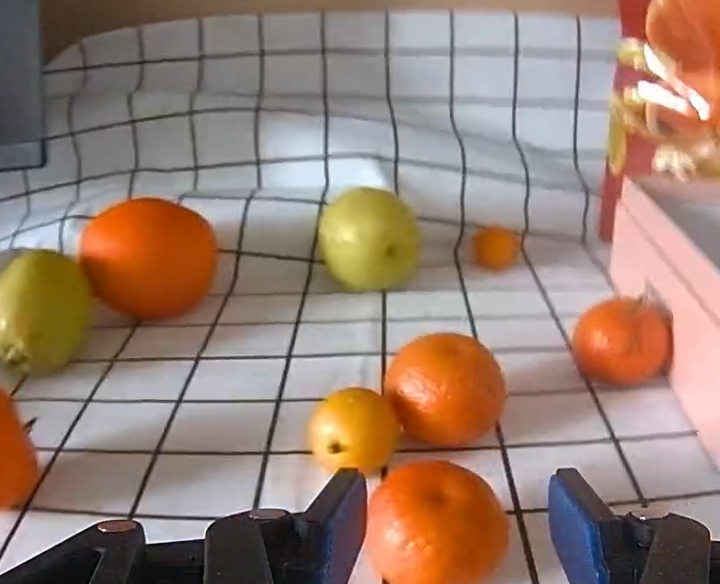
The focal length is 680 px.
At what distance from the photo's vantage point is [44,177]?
47.4cm

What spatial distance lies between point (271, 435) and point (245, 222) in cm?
18.5

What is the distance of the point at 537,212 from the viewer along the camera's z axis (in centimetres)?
46.7

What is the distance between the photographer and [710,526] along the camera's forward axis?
21.2 cm

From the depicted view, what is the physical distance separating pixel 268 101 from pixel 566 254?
0.770 feet

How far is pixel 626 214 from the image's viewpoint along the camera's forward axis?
0.377m

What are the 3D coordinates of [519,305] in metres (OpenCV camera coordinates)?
(0.091, 0.007, 0.385)

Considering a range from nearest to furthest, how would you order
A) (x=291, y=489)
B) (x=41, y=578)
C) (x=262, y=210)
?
1. (x=41, y=578)
2. (x=291, y=489)
3. (x=262, y=210)

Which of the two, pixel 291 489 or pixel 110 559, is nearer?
pixel 110 559

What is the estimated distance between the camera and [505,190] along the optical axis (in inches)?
18.24

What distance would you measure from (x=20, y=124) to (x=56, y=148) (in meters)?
0.096

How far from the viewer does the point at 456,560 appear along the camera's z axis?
0.182m

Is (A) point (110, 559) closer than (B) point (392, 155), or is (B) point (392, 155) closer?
(A) point (110, 559)

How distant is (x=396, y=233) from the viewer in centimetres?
39.0

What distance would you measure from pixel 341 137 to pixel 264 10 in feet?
0.419

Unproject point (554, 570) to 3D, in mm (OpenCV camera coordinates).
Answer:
(62, 91, 204)

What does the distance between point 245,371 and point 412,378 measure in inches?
4.20

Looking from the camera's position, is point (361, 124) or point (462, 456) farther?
point (361, 124)

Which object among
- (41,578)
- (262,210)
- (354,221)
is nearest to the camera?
(41,578)

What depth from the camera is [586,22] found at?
18.26 inches

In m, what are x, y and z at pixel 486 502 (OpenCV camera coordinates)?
(0.037, 0.063, 0.194)

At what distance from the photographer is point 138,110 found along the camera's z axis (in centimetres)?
46.3

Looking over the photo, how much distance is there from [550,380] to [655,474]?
0.258 ft
